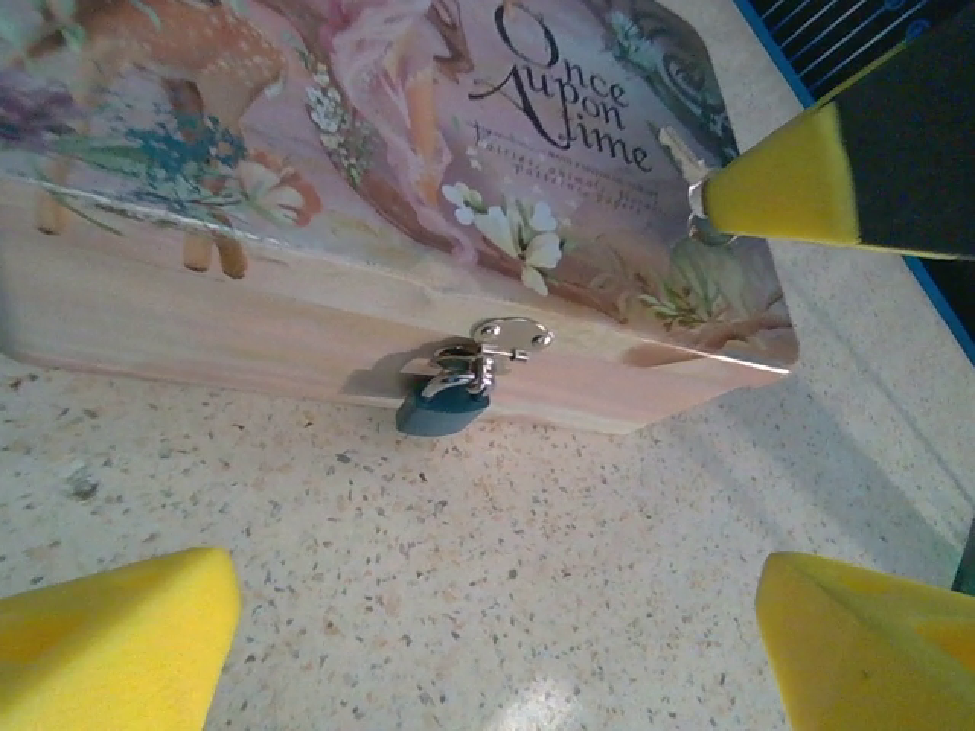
- Is it true that advancing the gripper 4 centimeters would make its fingertips overshoot the padlock at (442,411)? Return a boolean.
= false
- Would moving the gripper to the right take it away from the padlock at (442,411)? Return a boolean.
= true
- Looking at the picture, is the padlock at (442,411) down or up from the lid at (482,153)? Just say which.
= down
